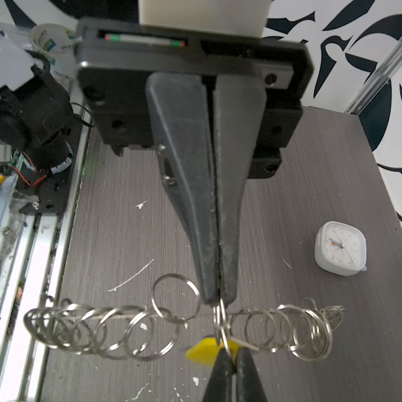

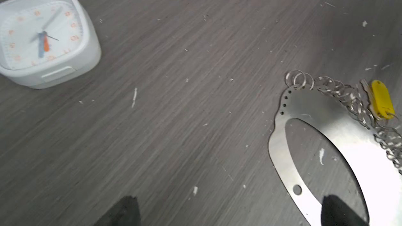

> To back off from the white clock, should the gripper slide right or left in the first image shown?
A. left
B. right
A. left
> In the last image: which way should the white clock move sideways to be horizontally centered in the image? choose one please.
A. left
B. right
B. right
